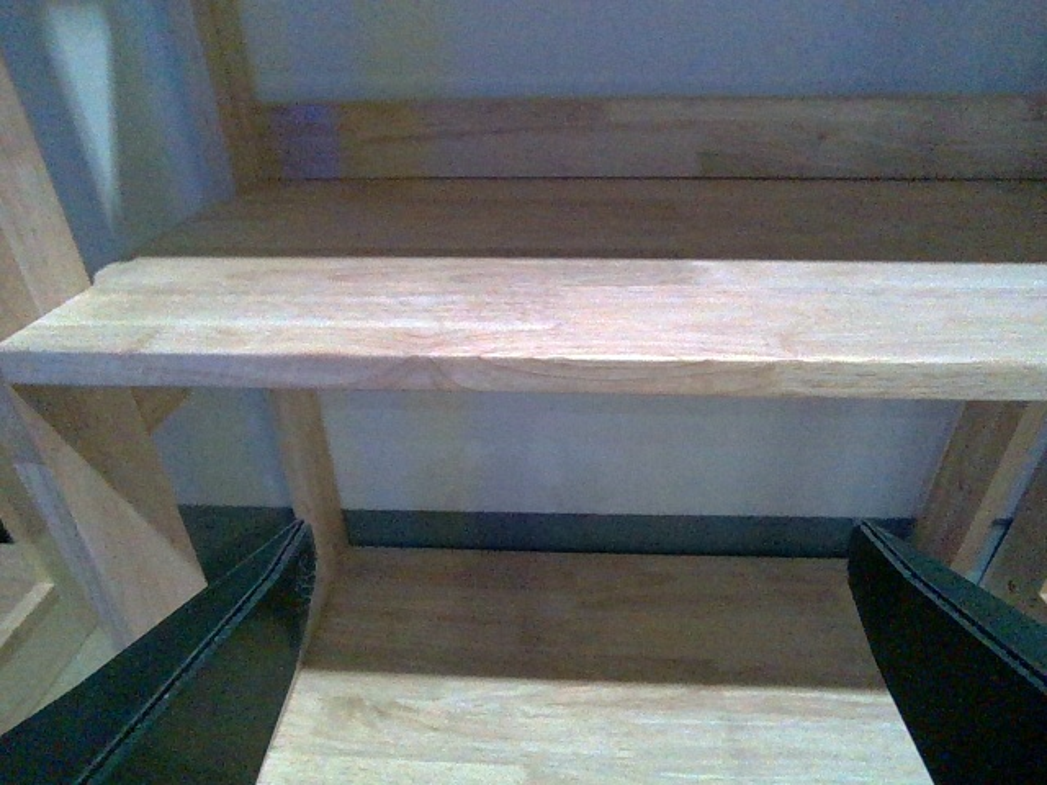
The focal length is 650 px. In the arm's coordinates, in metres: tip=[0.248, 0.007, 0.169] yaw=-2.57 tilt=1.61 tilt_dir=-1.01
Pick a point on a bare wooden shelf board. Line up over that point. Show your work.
Bare wooden shelf board: at (540, 319)
Going straight down, the gripper lands at: (573, 739)
Offset right in the picture ≈ -0.001 m
Offset up in the picture ≈ 0.181 m
Picture right, in the arm's axes = (cos(yaw), sin(yaw)) = (cos(-2.57), sin(-2.57)) = (-0.841, -0.541)
Picture up, in the arm's axes = (-sin(yaw), cos(yaw)) = (0.541, -0.841)
Move = offset right × picture right + offset up × picture up = -0.001 × (-0.841, -0.541) + 0.181 × (0.541, -0.841) = (0.099, -0.152) m
Target = tip + move = (0.248, 0.007) + (0.099, -0.152) = (0.347, -0.145) m
Length of the move = √(0.099² + (-0.152)²) = 0.181 m
Lined up before the move (within 0.02 m)? 0.181 ≥ 0.02, so no
